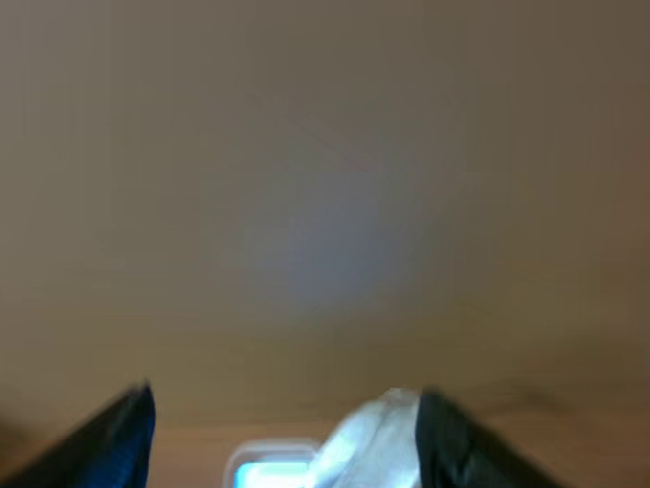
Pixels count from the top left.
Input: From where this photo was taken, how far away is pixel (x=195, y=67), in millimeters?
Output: 164
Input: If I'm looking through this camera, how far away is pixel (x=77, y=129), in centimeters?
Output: 20.4
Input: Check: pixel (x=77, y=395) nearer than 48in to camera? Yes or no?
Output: Yes
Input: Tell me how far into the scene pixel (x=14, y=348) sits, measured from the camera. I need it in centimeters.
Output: 44.9
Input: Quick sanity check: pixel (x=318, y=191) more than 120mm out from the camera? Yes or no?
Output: Yes
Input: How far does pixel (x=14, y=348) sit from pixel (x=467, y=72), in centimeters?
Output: 51.0
